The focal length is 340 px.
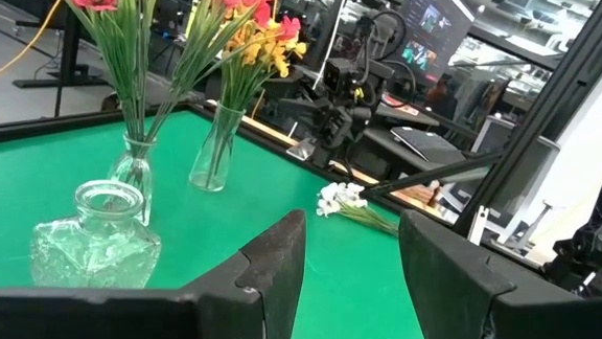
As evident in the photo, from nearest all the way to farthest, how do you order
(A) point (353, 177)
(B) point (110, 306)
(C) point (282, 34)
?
(B) point (110, 306)
(C) point (282, 34)
(A) point (353, 177)

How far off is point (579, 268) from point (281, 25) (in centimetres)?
80.0

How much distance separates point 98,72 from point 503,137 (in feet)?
10.500

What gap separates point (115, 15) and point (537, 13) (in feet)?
12.369

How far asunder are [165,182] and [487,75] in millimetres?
3588

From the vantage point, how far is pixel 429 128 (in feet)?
5.170

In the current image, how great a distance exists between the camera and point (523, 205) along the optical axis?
7.277 ft

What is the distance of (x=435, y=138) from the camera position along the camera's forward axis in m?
1.439

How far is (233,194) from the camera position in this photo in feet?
1.926

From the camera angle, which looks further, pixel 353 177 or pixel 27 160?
pixel 353 177

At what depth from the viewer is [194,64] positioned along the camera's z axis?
0.390 m

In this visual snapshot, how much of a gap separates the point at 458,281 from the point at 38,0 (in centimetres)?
413.6

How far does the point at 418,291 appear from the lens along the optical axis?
86 millimetres

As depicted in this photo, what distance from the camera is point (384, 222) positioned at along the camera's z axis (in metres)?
0.685

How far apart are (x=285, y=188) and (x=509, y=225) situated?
2.154 meters

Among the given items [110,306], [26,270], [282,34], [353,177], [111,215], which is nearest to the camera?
[110,306]

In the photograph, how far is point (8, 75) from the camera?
8.244 ft

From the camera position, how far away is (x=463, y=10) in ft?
4.804

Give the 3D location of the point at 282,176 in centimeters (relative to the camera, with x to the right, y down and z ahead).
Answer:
(-3.8, 1.5, 73.2)

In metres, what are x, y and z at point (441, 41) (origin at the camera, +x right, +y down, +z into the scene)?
(0.624, -0.568, 1.475)

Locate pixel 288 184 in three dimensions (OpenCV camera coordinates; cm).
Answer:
(-2.4, 3.1, 70.6)

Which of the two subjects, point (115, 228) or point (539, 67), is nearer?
point (115, 228)

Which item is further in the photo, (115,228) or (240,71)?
(240,71)
